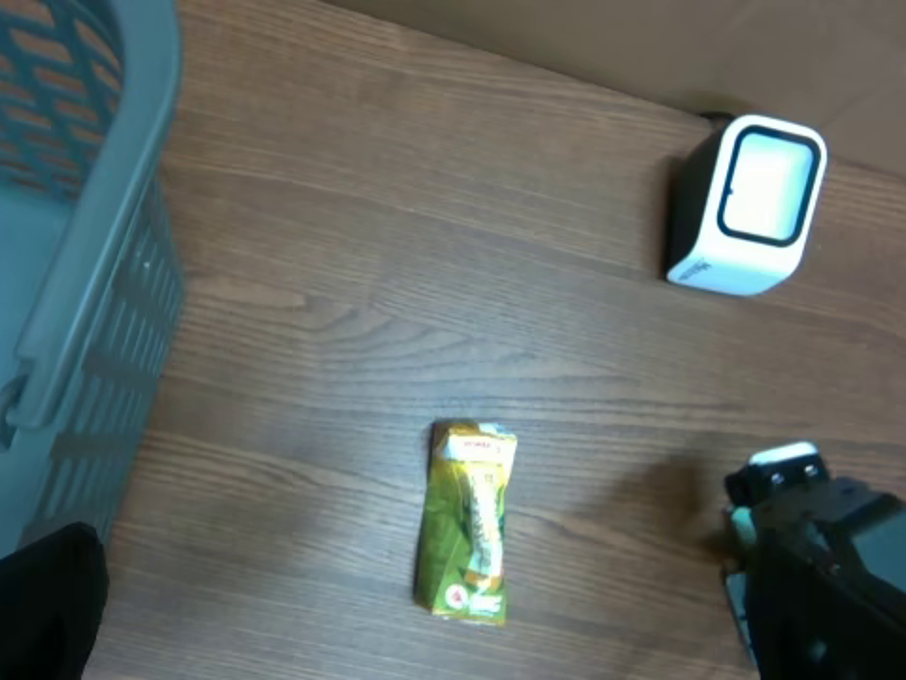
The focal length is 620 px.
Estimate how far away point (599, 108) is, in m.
0.541
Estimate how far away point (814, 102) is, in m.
0.508
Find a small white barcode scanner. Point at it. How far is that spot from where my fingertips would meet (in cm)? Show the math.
Where the fingertips would meet: pixel (409, 558), depth ~ 9.5 cm
Small white barcode scanner: pixel (746, 186), depth ~ 46.6 cm
Ahead = object depth - fingertip depth = 46.6 - 9.5 = 37.1 cm
Right of the fingertips ~ 25.4 cm
Down from the fingertips ~ -15.3 cm
Total distance = sqrt(ahead**2 + right**2 + down**2) = sqrt(37.1**2 + 25.4**2 + (-15.3)**2) = 47.5 cm
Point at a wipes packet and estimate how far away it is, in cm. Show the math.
Location: (461, 556)
Edge pixels: (459, 618), (472, 424)
Size in pixels = sqrt((472 - 459)**2 + (618 - 424)**2) = 194 px
Actual size ~ 12.9 cm
Distance from the camera = focal length * actual size / size in pixels = 620 * 12.9 / 194 = 41.2 cm
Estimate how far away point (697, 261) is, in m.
0.481
